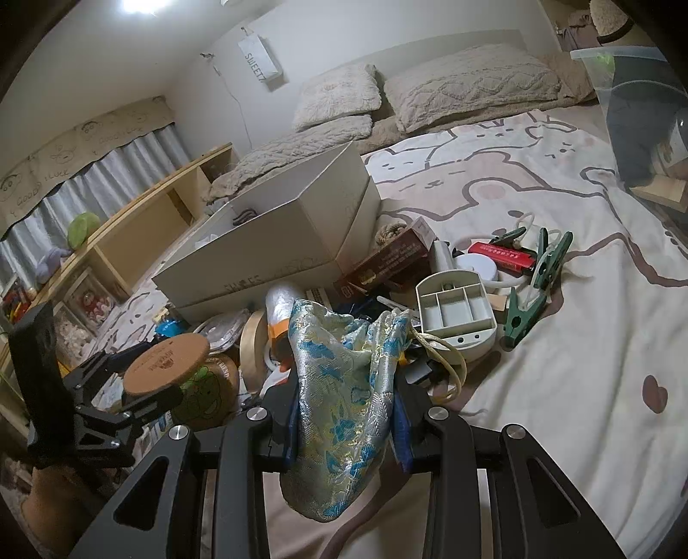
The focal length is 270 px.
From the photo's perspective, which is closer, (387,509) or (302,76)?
(387,509)

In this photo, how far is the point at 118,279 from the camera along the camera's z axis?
69.0cm

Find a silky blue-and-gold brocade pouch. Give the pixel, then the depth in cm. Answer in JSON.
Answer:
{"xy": [340, 396], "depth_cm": 9.5}

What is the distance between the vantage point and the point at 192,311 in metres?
0.360

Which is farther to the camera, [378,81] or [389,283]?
[378,81]

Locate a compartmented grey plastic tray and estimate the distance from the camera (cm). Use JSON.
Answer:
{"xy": [460, 314], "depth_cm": 16.4}

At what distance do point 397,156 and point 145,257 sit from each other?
1190mm

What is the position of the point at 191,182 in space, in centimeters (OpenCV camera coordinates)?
(-81.7, -60.0, 113.0)

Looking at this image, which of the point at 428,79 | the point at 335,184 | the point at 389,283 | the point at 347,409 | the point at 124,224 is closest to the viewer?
the point at 347,409

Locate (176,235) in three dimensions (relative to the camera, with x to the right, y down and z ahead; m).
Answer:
(-0.925, -0.330, 1.201)

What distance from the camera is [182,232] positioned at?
1.235 metres

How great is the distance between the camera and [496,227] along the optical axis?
25.3 cm

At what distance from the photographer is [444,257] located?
0.199m

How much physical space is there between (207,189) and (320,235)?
47.58 inches

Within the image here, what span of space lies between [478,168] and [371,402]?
0.458 metres

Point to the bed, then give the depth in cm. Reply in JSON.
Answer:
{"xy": [538, 366], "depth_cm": 13.0}

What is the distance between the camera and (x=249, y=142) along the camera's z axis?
1291 mm

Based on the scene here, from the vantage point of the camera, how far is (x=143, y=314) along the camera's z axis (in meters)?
0.584

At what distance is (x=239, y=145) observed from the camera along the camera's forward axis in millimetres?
1308

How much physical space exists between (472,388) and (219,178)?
135.2 cm
